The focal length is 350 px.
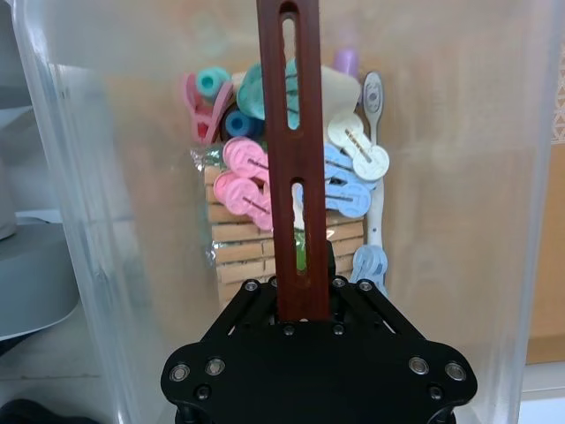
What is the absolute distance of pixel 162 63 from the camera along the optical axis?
0.279 m

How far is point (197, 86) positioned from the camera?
257 mm

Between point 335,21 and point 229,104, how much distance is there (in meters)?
0.110

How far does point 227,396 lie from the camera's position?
10.2 cm

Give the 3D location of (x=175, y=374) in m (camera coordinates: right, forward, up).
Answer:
(-0.034, 0.110, -0.052)

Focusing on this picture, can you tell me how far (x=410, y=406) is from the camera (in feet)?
0.320

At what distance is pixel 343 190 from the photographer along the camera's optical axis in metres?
0.252

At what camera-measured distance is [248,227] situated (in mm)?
270

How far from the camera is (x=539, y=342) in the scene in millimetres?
345

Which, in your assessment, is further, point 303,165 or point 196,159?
point 196,159

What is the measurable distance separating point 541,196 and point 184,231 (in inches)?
12.58

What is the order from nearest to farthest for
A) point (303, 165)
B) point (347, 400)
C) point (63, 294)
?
point (347, 400) → point (303, 165) → point (63, 294)

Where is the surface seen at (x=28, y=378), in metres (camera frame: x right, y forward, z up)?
(-0.680, 0.927, -0.448)

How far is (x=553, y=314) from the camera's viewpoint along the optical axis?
1.107 feet

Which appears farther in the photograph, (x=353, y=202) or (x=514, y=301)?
(x=514, y=301)

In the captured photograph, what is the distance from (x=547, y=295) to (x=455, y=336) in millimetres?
96

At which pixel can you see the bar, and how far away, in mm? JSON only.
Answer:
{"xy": [291, 159], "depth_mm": 127}

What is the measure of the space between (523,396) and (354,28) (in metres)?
0.368
